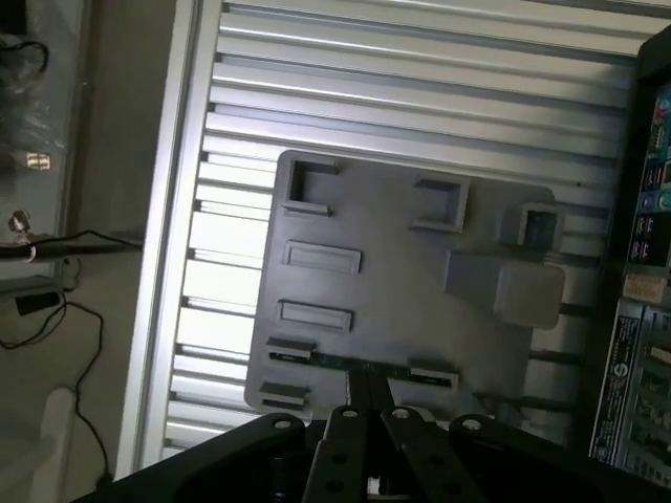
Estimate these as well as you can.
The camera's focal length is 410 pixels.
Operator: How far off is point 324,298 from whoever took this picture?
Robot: 32.3 cm
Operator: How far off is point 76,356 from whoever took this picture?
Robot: 124.5 cm
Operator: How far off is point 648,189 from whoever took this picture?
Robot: 29.3 cm
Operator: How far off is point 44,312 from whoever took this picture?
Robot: 124.8 cm
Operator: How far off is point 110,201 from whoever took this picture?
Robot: 118.5 cm
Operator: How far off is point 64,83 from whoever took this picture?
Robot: 105.9 cm
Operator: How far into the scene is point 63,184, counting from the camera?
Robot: 107.6 cm
